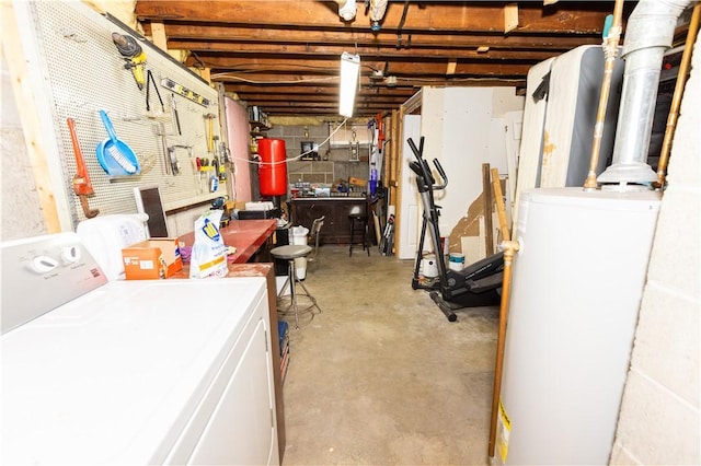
Find the distance between the hand tool on pegboard at (x=81, y=173) and the camera. Answer in millimeters.
Answer: 1416 mm
Find the depth of the wooden ceiling beam at (x=374, y=38). Answer in millimeters.
Answer: 2512 mm
which one closer to camera, the spot at (x=598, y=364) or the white plastic bag?
Answer: The spot at (x=598, y=364)
Give the depth of the cardboard box at (x=151, y=259) relative to the camera. Answer in millimeters.
Answer: 1336 mm
Which lies at the greater depth: the spot at (x=36, y=302) or the spot at (x=692, y=137)?
Answer: The spot at (x=36, y=302)
Please tell me the depth of the spot at (x=8, y=314) as seen from the camera. Answer in millimeters.
Answer: 973 mm
